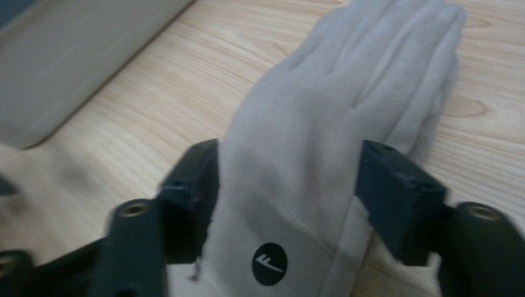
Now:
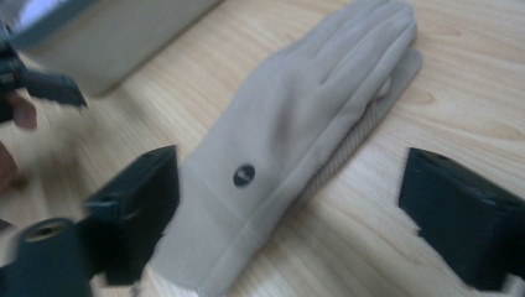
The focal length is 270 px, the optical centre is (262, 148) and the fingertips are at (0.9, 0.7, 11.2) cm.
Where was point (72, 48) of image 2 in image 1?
out of view
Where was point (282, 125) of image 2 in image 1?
[309, 174]
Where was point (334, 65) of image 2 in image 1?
[366, 79]
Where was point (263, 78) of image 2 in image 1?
[265, 106]
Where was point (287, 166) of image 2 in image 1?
[330, 235]
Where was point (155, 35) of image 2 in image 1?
[104, 59]
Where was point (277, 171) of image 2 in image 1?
[319, 246]
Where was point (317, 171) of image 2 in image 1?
[370, 234]
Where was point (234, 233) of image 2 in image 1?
out of view
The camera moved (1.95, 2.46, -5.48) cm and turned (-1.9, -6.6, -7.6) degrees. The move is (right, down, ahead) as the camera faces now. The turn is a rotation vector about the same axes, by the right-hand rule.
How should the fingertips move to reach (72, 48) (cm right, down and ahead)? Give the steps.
Match in image 1: out of view, so can't triangulate
Depth by eye ≈ 24.6 cm
Right of the camera ≈ -17.5 cm
Down from the camera ≈ -9.2 cm
From the fingertips = (right, down, depth) - fingertips = (-17.5, -9.2, 24.6) - (0.9, 0.7, 11.2) = (-18.4, -9.9, 13.4) cm
Would the fingertips close on that exact spot? no
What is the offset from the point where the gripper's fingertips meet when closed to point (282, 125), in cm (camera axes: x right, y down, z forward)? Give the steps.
Match in image 1: (309, 174)
Lens distortion: small
Without the rotation = (309, 174) rotated by (1.9, 6.6, 7.6) degrees = (338, 174)
Parallax in x = 338 - 282 = 56 px
Pixels from centre = 338 - 262 = 76 px
Depth = (focal length * move right - pixels from centre * move ahead) / parallax = (270 * 1.95 - 76 * (-5.48)) / 56 = (526.5 - (-416.48)) / 56 = 942.98 / 56 = 16.8 cm
Right of the camera = (x - centre x) * depth / focal length = (282 - 262) * 16.8 / 270 = 1.2 cm
Down from the camera = (y - centre y) * depth / focal length = (125 - 148) * 16.8 / 270 = -1.4 cm
From the fingertips = (right, down, depth) - fingertips = (1.2, -1.4, 16.8) - (0.9, 0.7, 11.2) = (0.3, -2.1, 5.6) cm
Would the fingertips close on that exact spot? no
